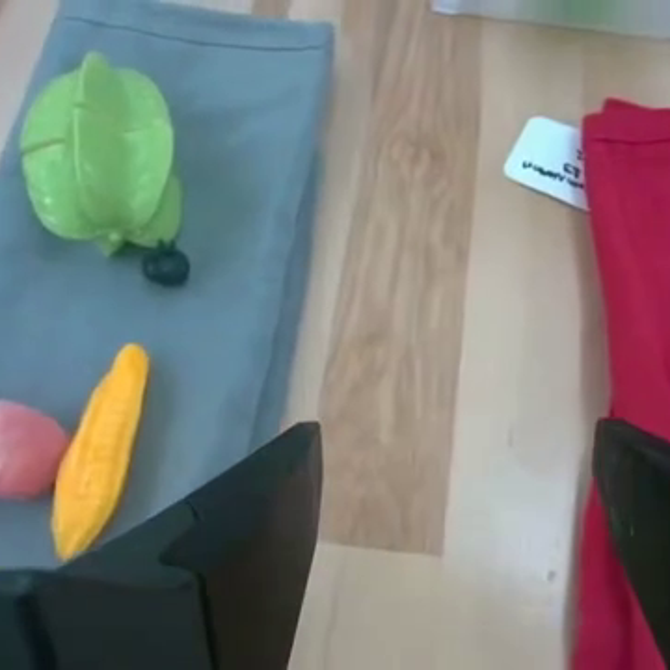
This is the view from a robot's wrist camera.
Which half of the picture (left or right) would you mask so that the white tag at pixel column 551, row 153 stays visible? Return JSON.
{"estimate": "left"}
If a scanner read this picture from top to bottom, which of the white tag at pixel column 551, row 153 or the dark berry at pixel column 164, row 267 would get scanned last? Return JSON.
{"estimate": "the dark berry"}
In the picture, if the white tag at pixel column 551, row 153 slid a little to the right, would the sideways gap between the white tag at pixel column 551, row 153 and the dark berry at pixel column 164, row 267 widen? Return JSON.
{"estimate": "yes"}
